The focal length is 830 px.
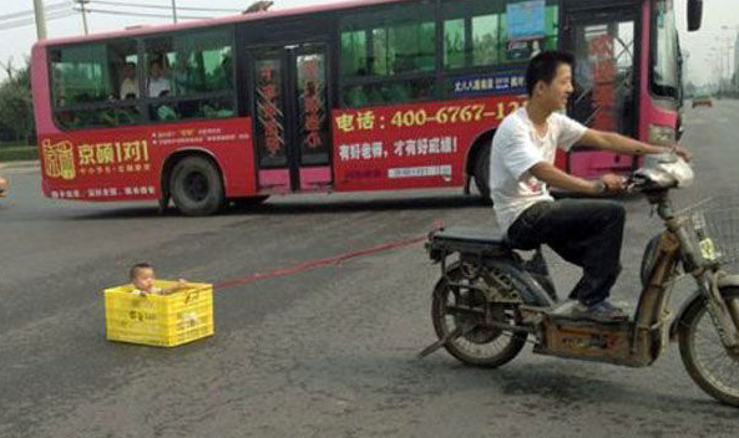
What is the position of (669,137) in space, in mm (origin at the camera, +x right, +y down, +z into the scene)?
(4100, -1115, 11304)

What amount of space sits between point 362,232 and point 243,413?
6336 mm

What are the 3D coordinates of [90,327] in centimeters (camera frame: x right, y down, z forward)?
(-215, 84, 635)

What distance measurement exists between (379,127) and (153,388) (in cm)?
798

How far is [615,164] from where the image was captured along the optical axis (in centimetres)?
1115

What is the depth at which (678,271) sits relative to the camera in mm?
4062

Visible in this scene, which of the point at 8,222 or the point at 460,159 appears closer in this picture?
the point at 460,159

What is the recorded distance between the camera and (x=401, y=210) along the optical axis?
1247cm

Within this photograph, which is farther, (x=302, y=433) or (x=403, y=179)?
(x=403, y=179)

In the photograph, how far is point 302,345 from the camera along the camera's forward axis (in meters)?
5.57

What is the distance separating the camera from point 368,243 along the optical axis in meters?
9.58

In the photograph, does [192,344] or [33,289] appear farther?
[33,289]

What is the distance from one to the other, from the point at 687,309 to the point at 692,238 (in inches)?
15.1

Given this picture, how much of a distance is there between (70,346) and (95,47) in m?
9.26

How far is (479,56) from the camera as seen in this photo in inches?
461

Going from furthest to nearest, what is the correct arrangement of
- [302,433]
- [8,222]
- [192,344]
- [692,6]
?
[8,222] > [692,6] > [192,344] > [302,433]

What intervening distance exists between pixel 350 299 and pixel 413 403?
8.28ft

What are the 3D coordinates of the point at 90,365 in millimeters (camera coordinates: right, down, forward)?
(-1809, 949, 5348)

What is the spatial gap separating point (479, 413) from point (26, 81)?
6104cm

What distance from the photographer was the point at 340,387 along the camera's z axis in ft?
15.3

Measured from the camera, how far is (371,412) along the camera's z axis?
4.24 meters

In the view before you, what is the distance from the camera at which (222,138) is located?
43.1 ft

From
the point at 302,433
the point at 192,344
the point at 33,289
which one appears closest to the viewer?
the point at 302,433
